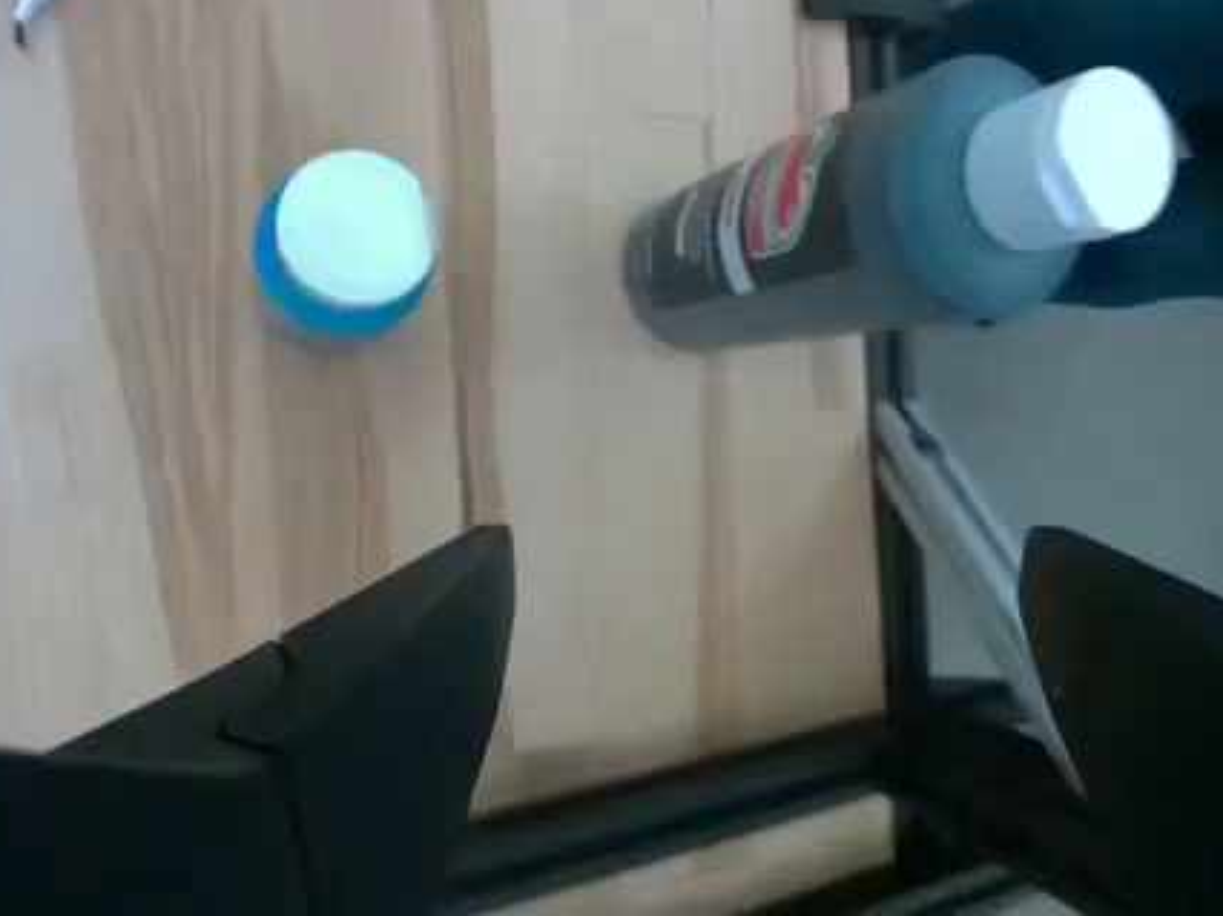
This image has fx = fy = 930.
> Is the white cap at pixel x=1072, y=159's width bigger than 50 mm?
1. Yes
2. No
2. No
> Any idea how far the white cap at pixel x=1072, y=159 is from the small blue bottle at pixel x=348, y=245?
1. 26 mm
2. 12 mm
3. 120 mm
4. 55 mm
3. 120 mm
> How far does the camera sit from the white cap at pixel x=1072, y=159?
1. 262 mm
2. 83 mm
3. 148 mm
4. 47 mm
3. 148 mm
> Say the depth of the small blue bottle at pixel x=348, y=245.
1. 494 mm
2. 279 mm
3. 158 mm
3. 158 mm
